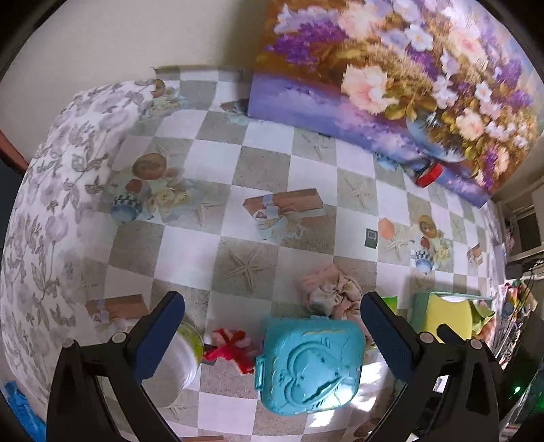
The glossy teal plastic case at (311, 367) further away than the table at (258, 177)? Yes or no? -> No
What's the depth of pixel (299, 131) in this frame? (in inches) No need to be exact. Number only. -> 11
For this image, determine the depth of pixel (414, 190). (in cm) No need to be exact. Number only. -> 29
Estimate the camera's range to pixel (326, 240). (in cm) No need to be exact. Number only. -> 24
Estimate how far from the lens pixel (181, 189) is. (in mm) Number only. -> 231
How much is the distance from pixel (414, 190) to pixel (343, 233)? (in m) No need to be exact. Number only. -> 0.18
